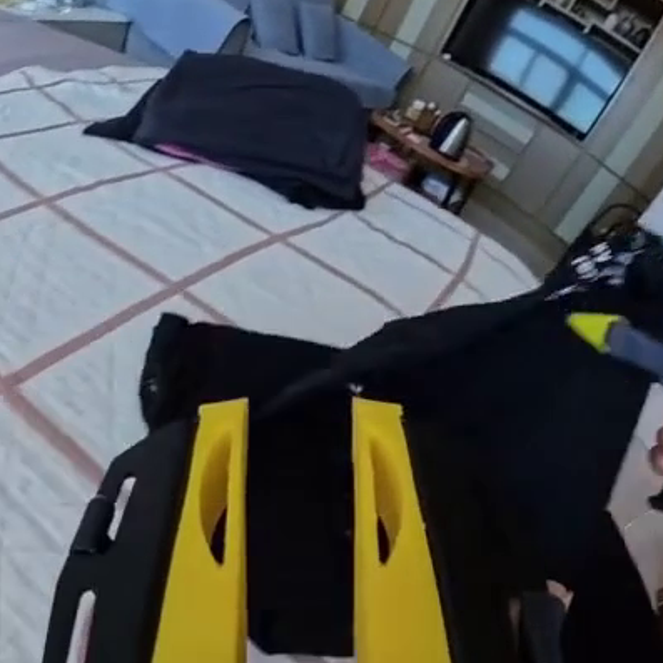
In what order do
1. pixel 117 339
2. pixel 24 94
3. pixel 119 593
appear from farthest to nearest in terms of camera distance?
pixel 24 94, pixel 117 339, pixel 119 593

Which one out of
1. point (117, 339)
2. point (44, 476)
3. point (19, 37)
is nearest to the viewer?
point (44, 476)

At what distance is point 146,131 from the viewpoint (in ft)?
1.865

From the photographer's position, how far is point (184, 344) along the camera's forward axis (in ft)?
1.052

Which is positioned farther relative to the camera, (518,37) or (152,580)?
(518,37)

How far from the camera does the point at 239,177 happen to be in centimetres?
61.1

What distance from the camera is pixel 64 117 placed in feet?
1.913

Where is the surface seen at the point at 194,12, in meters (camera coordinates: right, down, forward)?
(-0.477, -1.235, 1.538)

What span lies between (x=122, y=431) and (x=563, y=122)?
3.674 meters

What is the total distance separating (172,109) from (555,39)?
3437mm

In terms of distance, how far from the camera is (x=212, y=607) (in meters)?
0.064

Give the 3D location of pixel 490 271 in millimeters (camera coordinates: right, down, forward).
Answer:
(240, -95, 697)

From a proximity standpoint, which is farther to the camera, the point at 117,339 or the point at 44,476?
the point at 117,339

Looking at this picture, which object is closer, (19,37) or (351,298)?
(351,298)

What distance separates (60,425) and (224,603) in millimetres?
227

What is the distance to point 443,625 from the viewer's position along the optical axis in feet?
0.211

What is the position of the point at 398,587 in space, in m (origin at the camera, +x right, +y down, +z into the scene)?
(0.012, 0.042, 0.070)

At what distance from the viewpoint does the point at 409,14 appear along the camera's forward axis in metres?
3.120

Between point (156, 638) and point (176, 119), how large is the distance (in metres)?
0.640

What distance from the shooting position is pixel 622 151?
2.898m

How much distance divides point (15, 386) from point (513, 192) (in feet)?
11.820

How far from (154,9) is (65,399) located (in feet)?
6.498

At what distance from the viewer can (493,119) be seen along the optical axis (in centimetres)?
318.7
